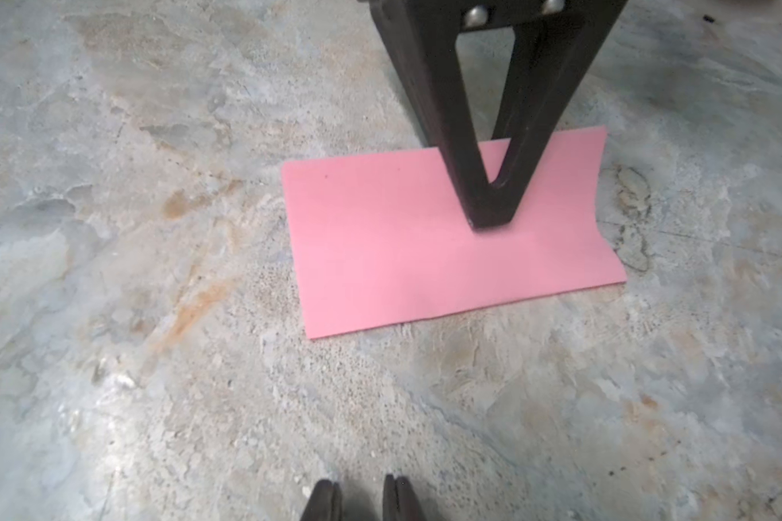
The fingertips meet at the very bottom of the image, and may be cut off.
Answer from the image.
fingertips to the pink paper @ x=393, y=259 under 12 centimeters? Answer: yes
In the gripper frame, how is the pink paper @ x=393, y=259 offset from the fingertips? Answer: right by 1.2 centimeters, then up by 3.5 centimeters, then forward by 6.5 centimeters
